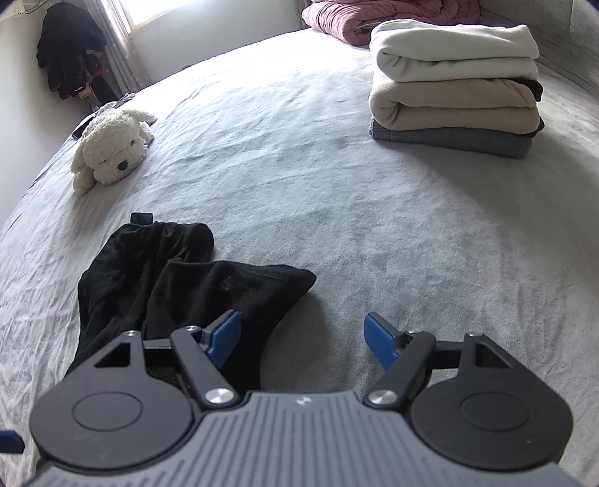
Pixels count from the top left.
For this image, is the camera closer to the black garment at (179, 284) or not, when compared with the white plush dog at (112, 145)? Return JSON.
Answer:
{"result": true}
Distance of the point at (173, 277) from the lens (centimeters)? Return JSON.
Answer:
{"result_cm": 17.4}
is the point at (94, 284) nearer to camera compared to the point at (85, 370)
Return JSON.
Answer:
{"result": false}
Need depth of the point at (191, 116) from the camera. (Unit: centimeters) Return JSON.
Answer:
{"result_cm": 51.2}
